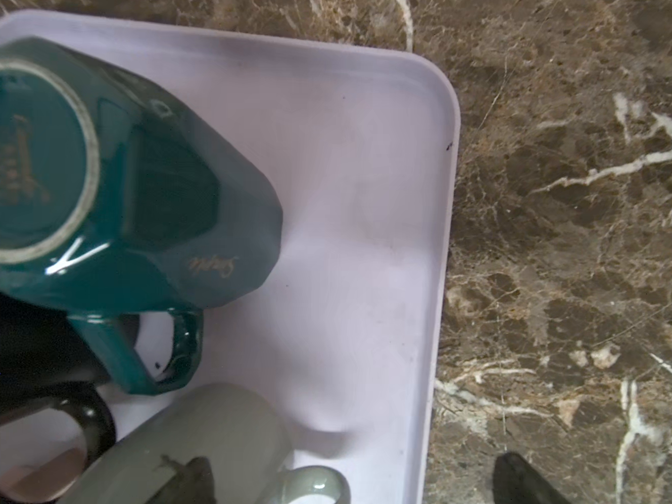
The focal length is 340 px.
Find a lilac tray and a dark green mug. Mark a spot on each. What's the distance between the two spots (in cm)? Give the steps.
Lilac tray: at (341, 117), depth ≈ 19.4 cm
Dark green mug: at (85, 195), depth ≈ 8.2 cm
Offset in the image plane ≈ 8.9 cm
Depth offset = 19.4 − 8.2 = 11.2 cm
Total distance = √(offset in the image plane² + depth offset²) = √(8.9² + 11.2²) = 14.3 cm
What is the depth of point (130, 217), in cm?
8.7
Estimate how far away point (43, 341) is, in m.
0.14
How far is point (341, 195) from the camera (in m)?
0.19
